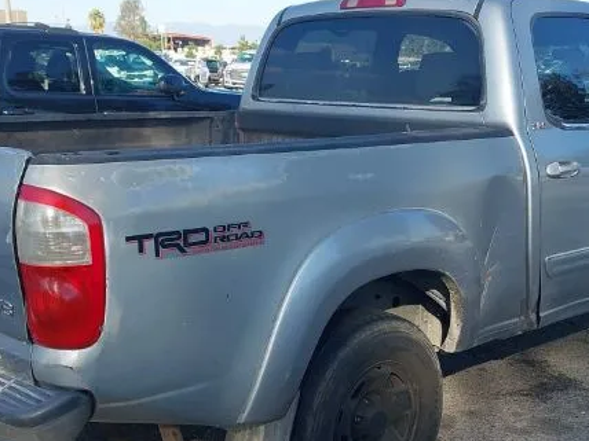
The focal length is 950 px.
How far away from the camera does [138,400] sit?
281 cm

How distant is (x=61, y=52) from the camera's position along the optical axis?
9.06 m

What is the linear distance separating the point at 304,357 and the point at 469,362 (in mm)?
2415

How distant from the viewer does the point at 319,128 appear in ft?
15.2

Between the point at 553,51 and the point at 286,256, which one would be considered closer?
the point at 286,256

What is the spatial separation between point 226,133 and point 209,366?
2.41m

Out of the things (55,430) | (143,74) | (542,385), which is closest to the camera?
(55,430)

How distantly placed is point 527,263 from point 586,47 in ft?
3.90

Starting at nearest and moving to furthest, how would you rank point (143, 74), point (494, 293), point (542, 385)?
point (494, 293), point (542, 385), point (143, 74)

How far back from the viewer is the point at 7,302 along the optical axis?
9.09 ft

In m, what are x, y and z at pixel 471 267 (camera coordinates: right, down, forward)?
(0.69, 0.18, 3.67)

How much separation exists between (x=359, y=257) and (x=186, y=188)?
0.72 metres

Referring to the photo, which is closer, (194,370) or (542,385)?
(194,370)

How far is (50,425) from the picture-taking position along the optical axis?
104 inches

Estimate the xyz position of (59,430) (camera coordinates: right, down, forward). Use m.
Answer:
(-0.67, 0.60, 2.67)

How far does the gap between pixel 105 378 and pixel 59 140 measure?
205 cm

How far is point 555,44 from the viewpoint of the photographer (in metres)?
4.27

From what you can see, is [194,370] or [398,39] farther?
[398,39]

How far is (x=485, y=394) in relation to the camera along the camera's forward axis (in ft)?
15.8

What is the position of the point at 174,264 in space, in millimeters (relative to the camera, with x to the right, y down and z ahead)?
(-347, 128, 2728)

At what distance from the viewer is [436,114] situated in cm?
418

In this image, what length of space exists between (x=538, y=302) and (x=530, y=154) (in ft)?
2.16

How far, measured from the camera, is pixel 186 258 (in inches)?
108
